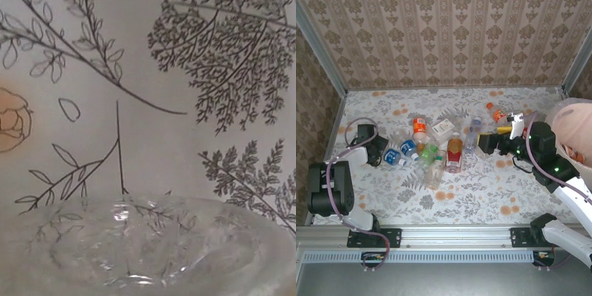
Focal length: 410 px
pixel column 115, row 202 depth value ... 11.4 centimetres
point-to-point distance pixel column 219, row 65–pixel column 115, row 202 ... 5.2 centimetres
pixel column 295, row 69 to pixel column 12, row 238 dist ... 10.5 centimetres
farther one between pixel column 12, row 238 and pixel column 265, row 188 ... Pixel column 265, row 188
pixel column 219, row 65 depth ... 12.7 centimetres
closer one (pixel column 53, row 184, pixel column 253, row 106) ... Pixel column 53, row 184
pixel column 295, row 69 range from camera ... 14.2 centimetres
